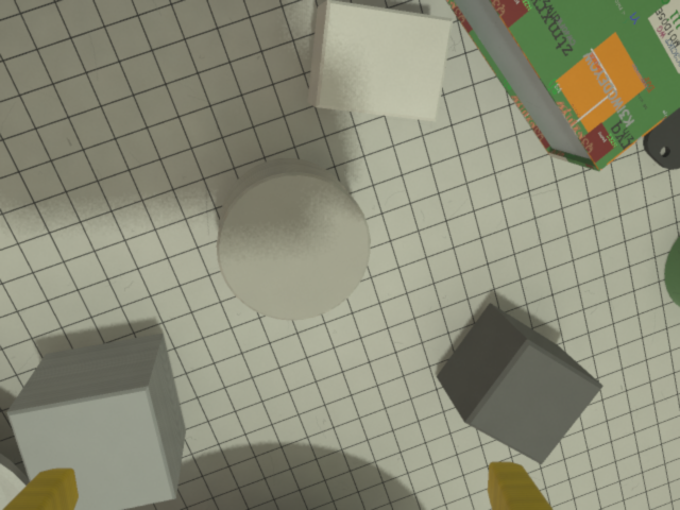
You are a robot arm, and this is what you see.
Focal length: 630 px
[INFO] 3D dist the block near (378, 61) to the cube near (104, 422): 14.0 centimetres
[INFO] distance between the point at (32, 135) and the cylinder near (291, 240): 9.4 centimetres
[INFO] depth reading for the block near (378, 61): 19.2 centimetres
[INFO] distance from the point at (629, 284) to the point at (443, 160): 9.7 centimetres
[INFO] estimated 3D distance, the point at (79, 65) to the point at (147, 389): 10.6 centimetres
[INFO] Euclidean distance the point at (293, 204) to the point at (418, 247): 6.3 centimetres
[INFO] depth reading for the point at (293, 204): 19.7 centimetres
